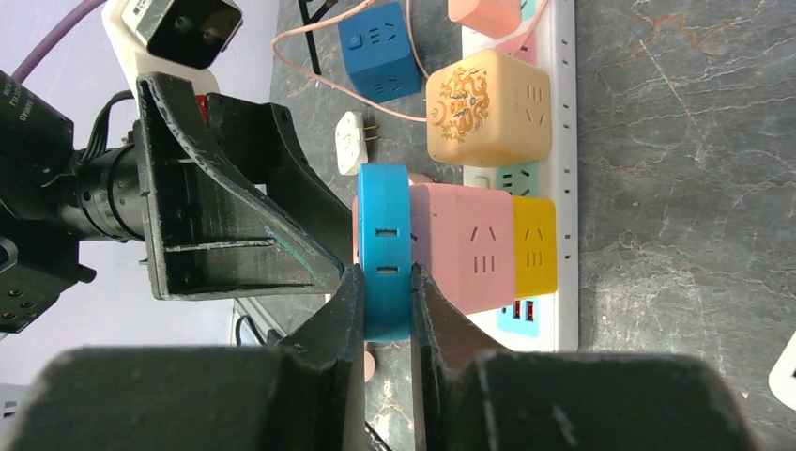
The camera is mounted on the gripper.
Please find the distance between the pink cube at pixel (463,215) and the gripper's fingertips. Give it in cm.
=> It's 5.5 cm.
How far in front of the end effector tip, along its axis, is the long white power strip at pixel (551,335), in cm?
=> 2.6 cm in the pointing direction.
Relative to my gripper, is the long white power strip at pixel (551,335) on the left or the right?
=> Right, judging by the image.
What distance along the pointing axis separates the jaws from the yellow plug at pixel (534,210), in cm?
=> Roughly 7.6 cm.
Is the gripper going to be short of the tan cube adapter at pixel (487,93) even after moving 7.9 cm in the direction it points? Answer yes or no.
=> yes
How far across, left or right, is the yellow plug at pixel (534,210) from the jaws, in cm?
=> Around 8.3 cm to the right.
Exercise: find the lateral displacement from the fingertips to the tan cube adapter at pixel (487,93). Give it in cm.
=> 5.1 cm to the right.
